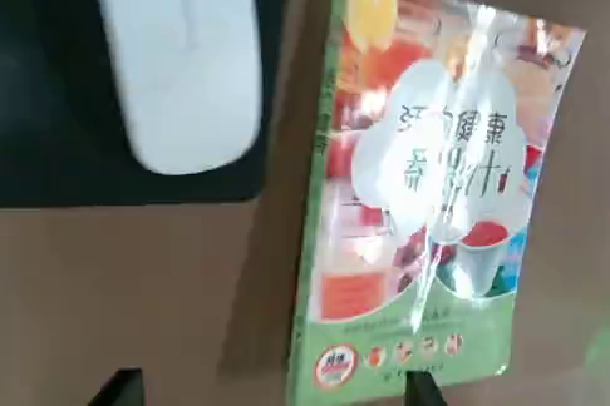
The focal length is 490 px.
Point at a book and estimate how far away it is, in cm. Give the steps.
Pixel: (442, 89)
Edge pixels: (369, 398), (460, 0)
Size in pixels = √((460 − 369)² + (398 − 0)²) = 408 px
Real size ≈ 24.1 cm
Distance from the camera = focal length × real size ÷ size in pixels = 490 × 24.1 ÷ 408 = 28.9 cm
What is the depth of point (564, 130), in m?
0.357
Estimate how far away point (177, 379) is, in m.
0.276
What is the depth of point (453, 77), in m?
0.273
